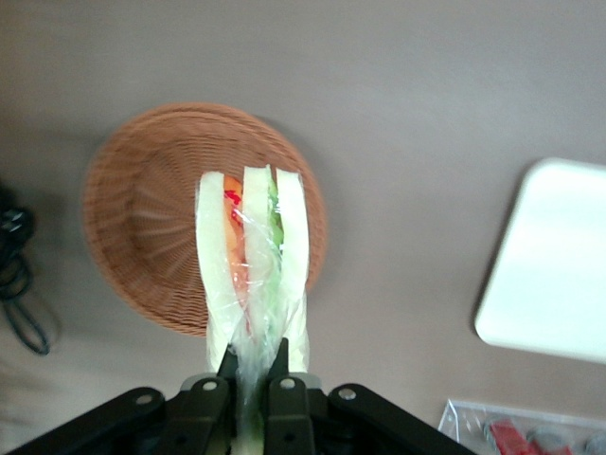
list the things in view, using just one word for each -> sandwich, basket, gripper, tray, container, cable
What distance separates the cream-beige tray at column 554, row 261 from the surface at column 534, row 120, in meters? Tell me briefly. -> 0.193m
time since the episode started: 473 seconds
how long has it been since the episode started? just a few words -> 473 seconds
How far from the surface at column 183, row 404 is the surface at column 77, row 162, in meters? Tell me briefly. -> Around 0.470m, point to point.
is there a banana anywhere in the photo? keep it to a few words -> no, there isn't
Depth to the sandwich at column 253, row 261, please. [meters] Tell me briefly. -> 0.143m, roughly.
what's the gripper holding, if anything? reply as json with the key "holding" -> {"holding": "wrapped sandwich"}
